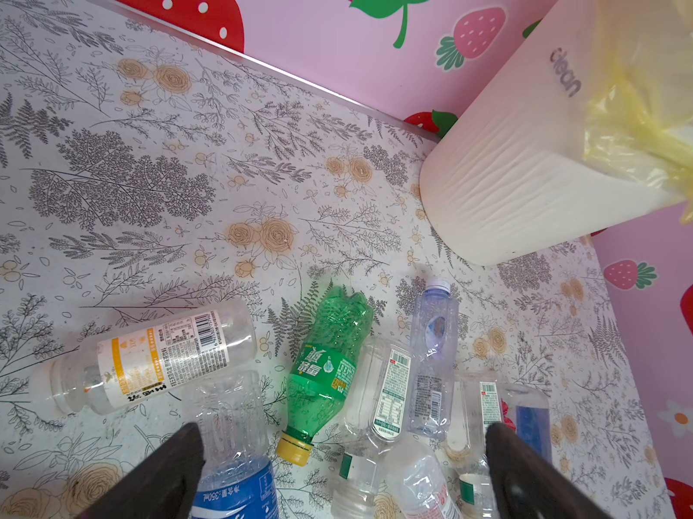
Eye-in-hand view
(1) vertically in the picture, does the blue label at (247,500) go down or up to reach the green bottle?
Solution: up
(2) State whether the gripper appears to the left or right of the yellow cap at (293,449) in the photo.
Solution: right
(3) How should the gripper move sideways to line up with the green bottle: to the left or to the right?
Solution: left
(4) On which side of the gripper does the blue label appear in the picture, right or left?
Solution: left
